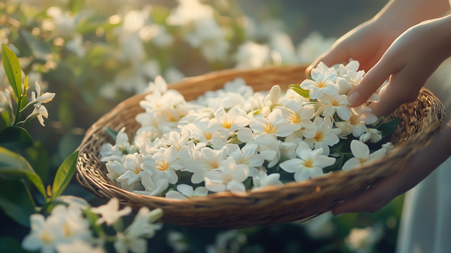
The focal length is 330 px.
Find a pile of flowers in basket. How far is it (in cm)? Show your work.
Location: (246, 137)
Endpoints: (102, 158), (397, 119)
Span in the image = √((397 - 102)² + (158 - 119)²) = 298 px
Actual span ≈ 31.0 cm
Depth = focal length × actual span / span in the image = 330 × 31.0 / 298 = 34.3 cm
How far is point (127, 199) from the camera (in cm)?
30.9
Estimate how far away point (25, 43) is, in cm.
48.2
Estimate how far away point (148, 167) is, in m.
0.333
